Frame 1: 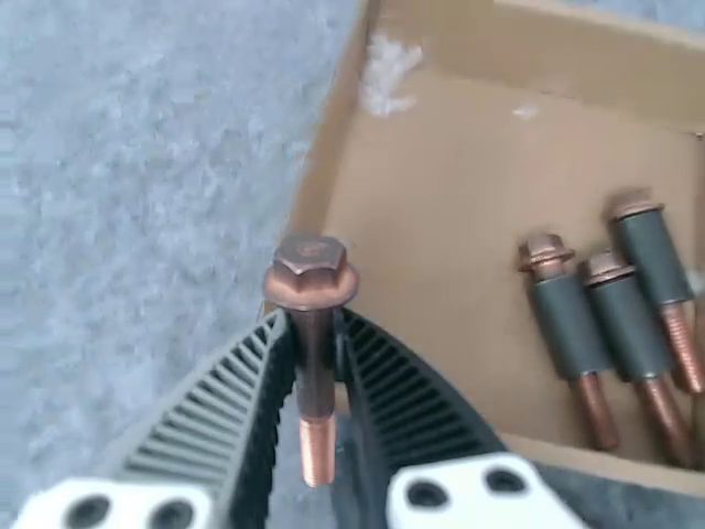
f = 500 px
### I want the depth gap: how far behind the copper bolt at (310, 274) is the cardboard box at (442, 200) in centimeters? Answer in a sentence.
Behind the copper bolt at (310, 274), at a greater camera distance, sits the cardboard box at (442, 200), by 9.5 centimeters.

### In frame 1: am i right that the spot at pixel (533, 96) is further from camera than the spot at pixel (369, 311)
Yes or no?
yes

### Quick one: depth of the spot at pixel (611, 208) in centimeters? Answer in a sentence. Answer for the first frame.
Seen from the camera, the spot at pixel (611, 208) lies at a depth of 20.0 centimeters.

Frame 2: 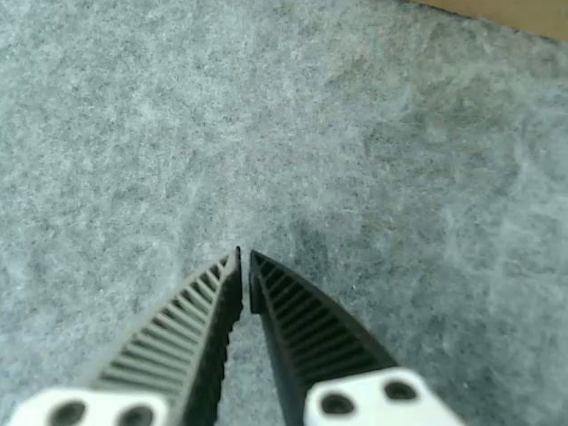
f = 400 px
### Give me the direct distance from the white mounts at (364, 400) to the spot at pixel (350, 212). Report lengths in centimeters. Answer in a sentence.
A straight line from the white mounts at (364, 400) to the spot at pixel (350, 212) would be 8.9 centimeters long.

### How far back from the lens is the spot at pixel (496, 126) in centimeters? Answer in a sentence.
In this image, the depth of the spot at pixel (496, 126) is roughly 15.7 centimeters.

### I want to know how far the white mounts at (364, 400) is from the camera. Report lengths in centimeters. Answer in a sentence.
Relative to the camera, the white mounts at (364, 400) sits at a depth of 7.3 centimeters.

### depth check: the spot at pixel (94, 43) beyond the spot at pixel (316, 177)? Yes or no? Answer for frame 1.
yes

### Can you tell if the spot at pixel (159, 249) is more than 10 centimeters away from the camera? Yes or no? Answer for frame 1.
yes

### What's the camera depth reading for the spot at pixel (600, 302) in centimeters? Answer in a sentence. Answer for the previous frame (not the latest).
From the lens, the spot at pixel (600, 302) is about 17.7 centimeters away.

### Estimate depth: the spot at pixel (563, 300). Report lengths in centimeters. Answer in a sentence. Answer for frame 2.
The range from the camera to the spot at pixel (563, 300) is 14.2 centimeters.

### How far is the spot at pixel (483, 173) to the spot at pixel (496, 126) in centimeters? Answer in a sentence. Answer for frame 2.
The distance from the spot at pixel (483, 173) to the spot at pixel (496, 126) is 2.0 centimeters.

